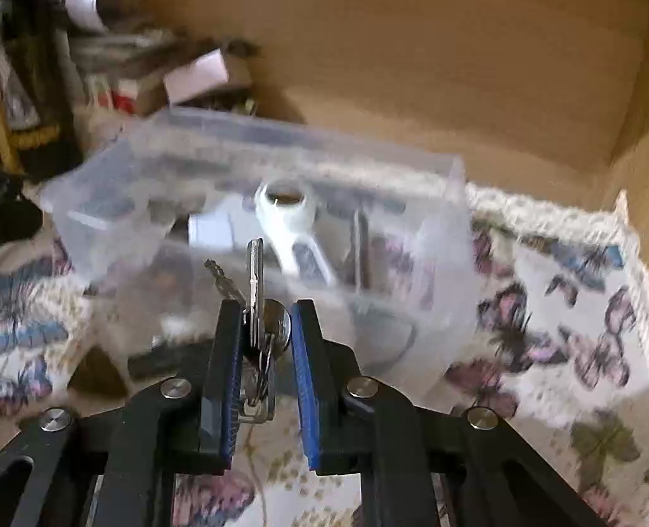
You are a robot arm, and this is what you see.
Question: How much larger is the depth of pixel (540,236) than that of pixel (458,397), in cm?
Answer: 11.6 centimeters

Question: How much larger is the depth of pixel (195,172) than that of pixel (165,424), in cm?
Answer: 29.1 centimeters

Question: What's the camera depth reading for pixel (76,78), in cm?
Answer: 30.7 centimeters

